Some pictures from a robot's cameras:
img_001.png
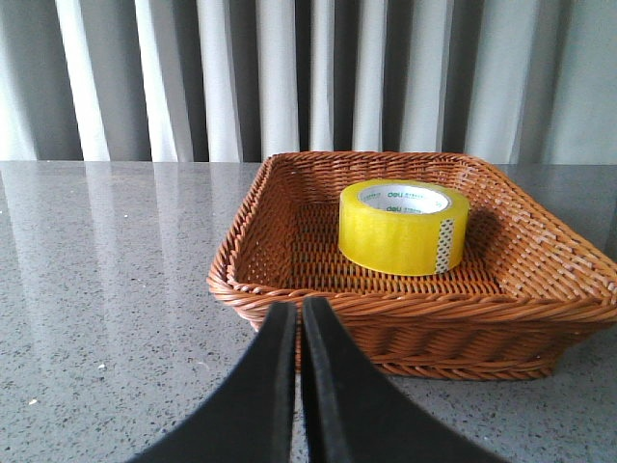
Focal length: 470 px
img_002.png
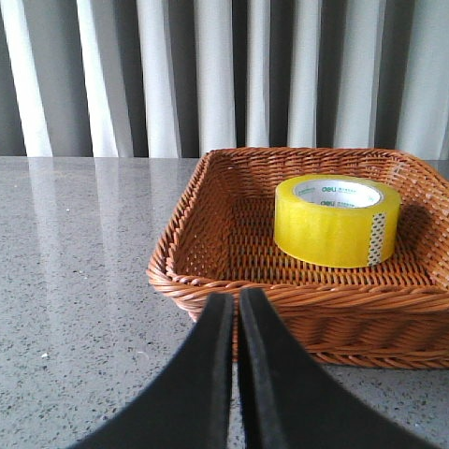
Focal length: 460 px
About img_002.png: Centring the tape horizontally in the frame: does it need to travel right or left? left
